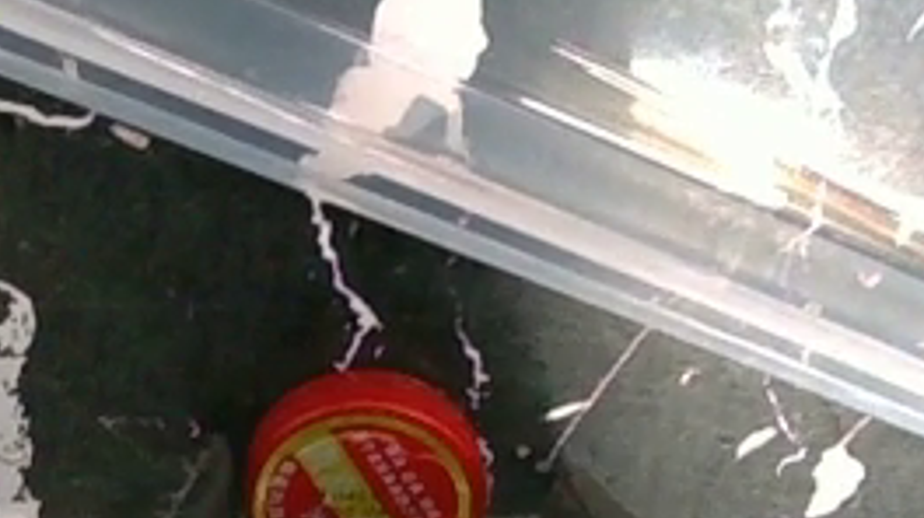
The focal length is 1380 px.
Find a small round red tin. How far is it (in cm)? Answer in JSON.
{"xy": [362, 488], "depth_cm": 14.1}
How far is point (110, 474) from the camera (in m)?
0.150
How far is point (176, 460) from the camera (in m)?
0.139
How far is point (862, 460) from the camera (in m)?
0.151
